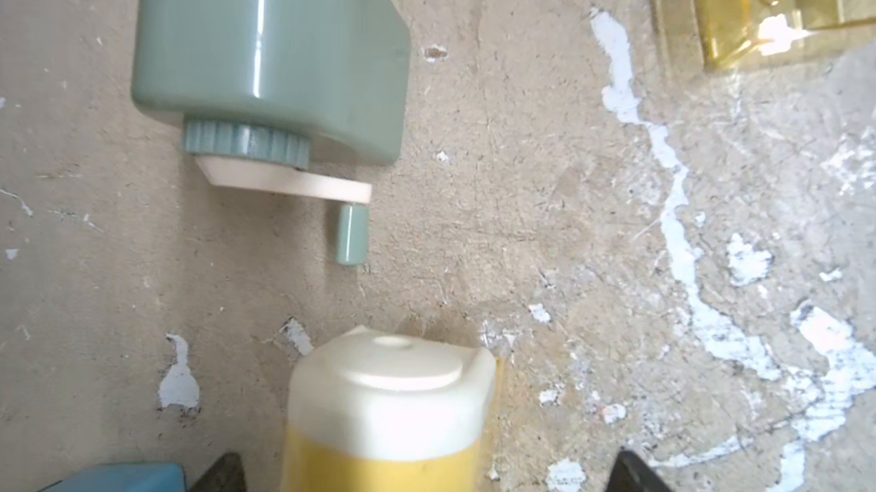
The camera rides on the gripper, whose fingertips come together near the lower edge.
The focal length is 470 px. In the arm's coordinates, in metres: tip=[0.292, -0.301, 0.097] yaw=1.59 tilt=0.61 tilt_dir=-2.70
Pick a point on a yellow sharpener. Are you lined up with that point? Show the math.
Yellow sharpener: at (383, 457)
Going straight down, the gripper lands at: (433, 480)
Error right in the picture ~ -0.009 m
Error up in the picture ~ 0.005 m
Picture right, in the arm's axes = (cos(yaw), sin(yaw)) = (cos(1.59), sin(1.59)) = (-0.019, 1.000)
Picture up, in the arm's axes = (-sin(yaw), cos(yaw)) = (-1.000, -0.019)
Move = error right * picture right + error up * picture up = -0.009 * (-0.019, 1.000) + 0.005 * (-1.000, -0.019) = (-0.005, -0.009) m
Goal = tip + move = (0.292, -0.301) + (-0.005, -0.009) = (0.287, -0.310) m
Length of the move = sqrt((-0.005)**2 + (-0.009)**2) = 0.010 m
Lined up (within 0.02 m)? 0.010 < 0.02, so yes
